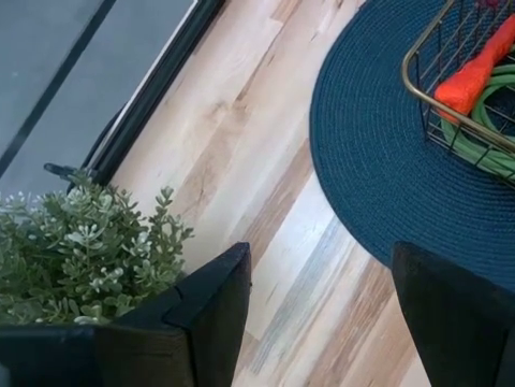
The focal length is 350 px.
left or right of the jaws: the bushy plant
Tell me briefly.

I'm going with left.

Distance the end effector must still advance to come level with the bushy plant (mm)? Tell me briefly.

Estimated 99 millimeters.

